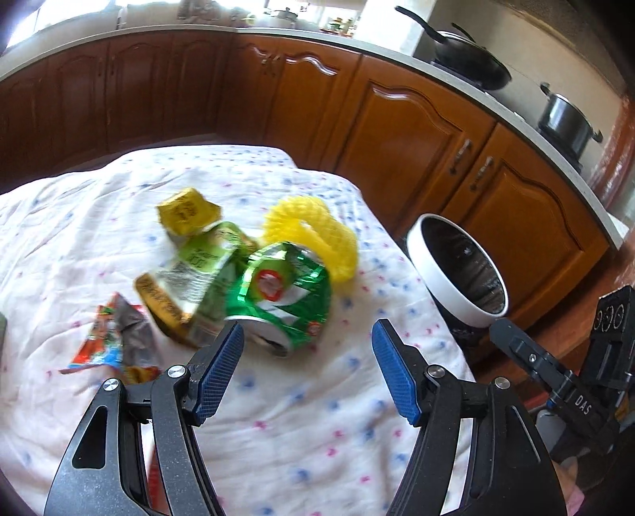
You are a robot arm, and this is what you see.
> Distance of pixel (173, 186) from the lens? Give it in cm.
About 26.5 centimetres.
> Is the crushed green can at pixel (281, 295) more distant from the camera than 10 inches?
No
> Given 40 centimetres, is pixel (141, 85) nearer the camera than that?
No
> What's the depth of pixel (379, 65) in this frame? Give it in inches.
It's 20.7 inches away.
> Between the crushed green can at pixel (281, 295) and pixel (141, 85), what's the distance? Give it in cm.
The distance is about 136.6 centimetres.
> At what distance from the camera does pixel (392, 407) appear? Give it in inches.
Around 6.4 inches.
